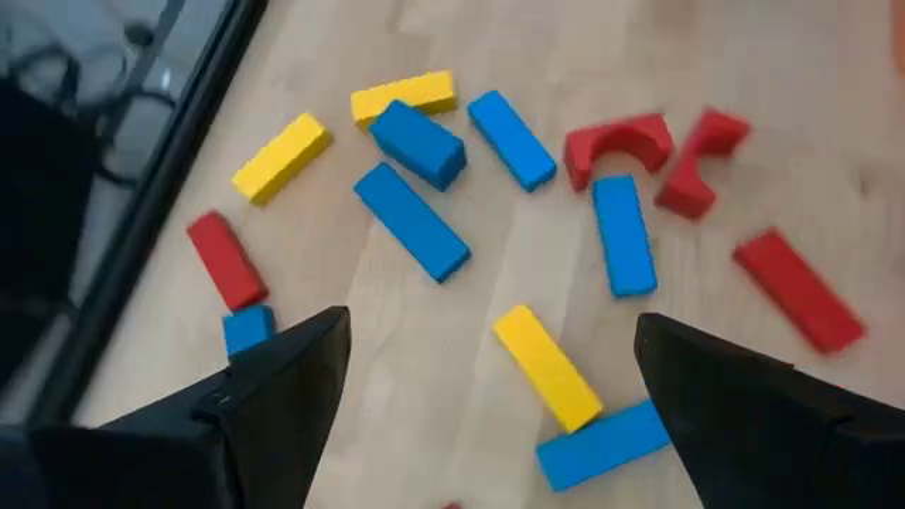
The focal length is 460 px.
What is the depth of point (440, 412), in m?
0.281
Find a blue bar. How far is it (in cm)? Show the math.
Pixel: (398, 205)
Edge pixels: (396, 236), (428, 206)
Span in the image = sqrt((428 - 396)^2 + (236 - 206)^2) = 44 px
True span: about 2.9 cm
Distance from the camera = focal length * true span / span in the image = 460 * 2.9 / 44 = 30.3 cm
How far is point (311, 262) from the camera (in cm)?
32.1
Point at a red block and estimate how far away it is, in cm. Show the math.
Pixel: (793, 284)
Edge pixels: (782, 307), (817, 274)
Span in the image = sqrt((817 - 782)^2 + (307 - 274)^2) = 48 px
True span: about 2.7 cm
Distance from the camera = focal length * true span / span in the image = 460 * 2.7 / 48 = 25.9 cm
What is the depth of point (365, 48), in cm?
36.9
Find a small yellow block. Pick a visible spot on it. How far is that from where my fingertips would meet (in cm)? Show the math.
Where the fingertips would meet: at (498, 339), depth: about 11.0 cm
Small yellow block: at (426, 91), depth: about 33.1 cm
Forward = object depth - fingertip depth = 33.1 - 11.0 = 22.1 cm
Right of the fingertips: about -3.2 cm
Down from the fingertips: about -14.1 cm
Distance = sqrt(forward^2 + right^2 + down^2) = sqrt(22.1^2 + (-3.2)^2 + (-14.1)^2) = 26.4 cm
